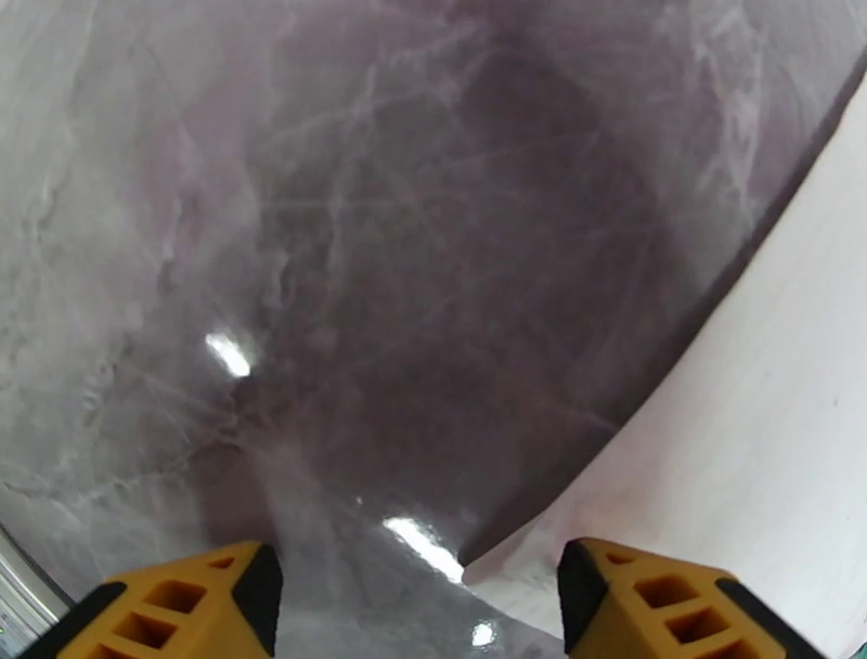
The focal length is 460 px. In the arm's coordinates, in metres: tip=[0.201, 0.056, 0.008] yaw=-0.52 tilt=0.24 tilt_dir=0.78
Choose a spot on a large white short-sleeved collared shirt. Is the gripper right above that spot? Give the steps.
Large white short-sleeved collared shirt: pixel (759, 411)
Going straight down, the gripper lands at: (429, 548)
Offset right in the picture ~ 0.089 m
Offset up in the picture ~ 0.028 m
Picture right, in the arm's axes = (cos(yaw), sin(yaw)) = (cos(-0.52), sin(-0.52)) = (0.868, -0.497)
Picture up, in the arm's axes = (-sin(yaw), cos(yaw)) = (0.497, 0.868)
Move = offset right * picture right + offset up * picture up = 0.089 * (0.868, -0.497) + 0.028 * (0.497, 0.868) = (0.091, -0.020) m
Target = tip + move = (0.201, 0.056) + (0.091, -0.020) = (0.292, 0.036) m
Length of the move = sqrt(0.091**2 + (-0.020)**2) = 0.093 m
Lined up (within 0.02 m)? 0.093 >= 0.02, so no
